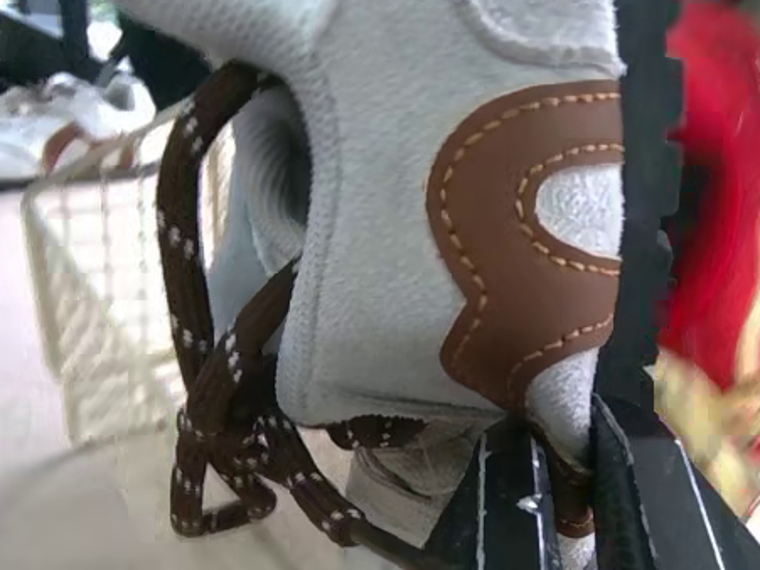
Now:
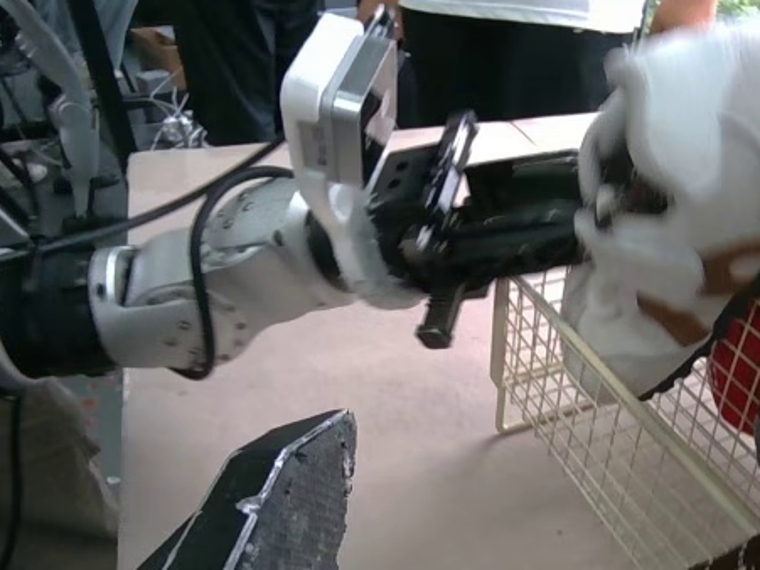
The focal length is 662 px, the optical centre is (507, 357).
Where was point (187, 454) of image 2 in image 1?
out of view
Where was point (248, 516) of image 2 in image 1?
on the gripper
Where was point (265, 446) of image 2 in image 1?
on the gripper
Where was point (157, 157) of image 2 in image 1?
out of view
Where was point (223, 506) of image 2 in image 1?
on the gripper
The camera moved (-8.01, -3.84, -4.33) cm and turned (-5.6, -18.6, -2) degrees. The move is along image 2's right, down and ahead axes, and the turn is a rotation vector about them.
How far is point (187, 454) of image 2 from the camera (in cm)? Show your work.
Same point in image 1: out of view, so can't triangulate
Depth ≈ 32.9 cm
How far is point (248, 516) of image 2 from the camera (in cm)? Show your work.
Same point in image 1: it moves with the camera, so can't triangulate
Depth ≈ 6.9 cm
